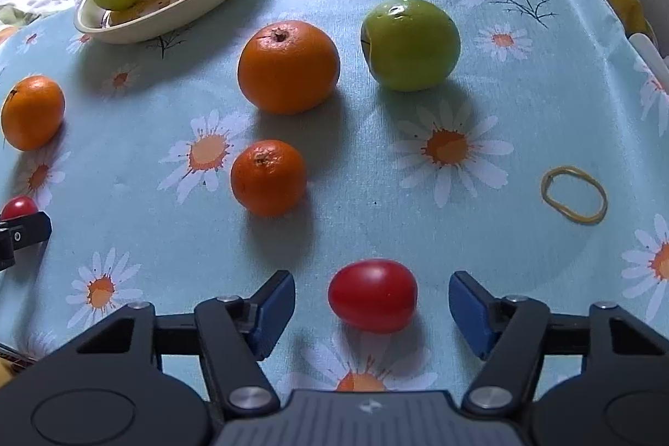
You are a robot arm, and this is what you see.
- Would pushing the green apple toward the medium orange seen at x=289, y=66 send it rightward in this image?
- No
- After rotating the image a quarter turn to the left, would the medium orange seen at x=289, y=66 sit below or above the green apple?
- Below
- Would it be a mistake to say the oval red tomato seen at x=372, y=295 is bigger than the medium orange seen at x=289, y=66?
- Yes
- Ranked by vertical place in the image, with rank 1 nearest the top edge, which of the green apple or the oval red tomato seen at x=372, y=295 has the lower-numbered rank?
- The green apple
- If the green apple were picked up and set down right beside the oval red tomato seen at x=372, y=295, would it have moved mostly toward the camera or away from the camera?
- Toward the camera
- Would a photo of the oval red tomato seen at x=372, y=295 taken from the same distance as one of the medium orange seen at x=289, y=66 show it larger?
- No
